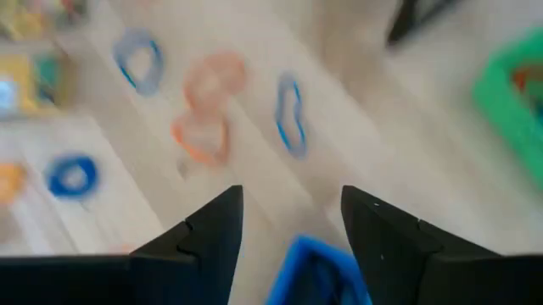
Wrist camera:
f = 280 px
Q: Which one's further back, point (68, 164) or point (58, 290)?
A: Point (68, 164).
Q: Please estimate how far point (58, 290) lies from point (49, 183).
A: 14.2 inches.
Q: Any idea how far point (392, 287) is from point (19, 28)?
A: 18.8 inches.
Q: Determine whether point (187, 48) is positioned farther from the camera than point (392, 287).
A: Yes.
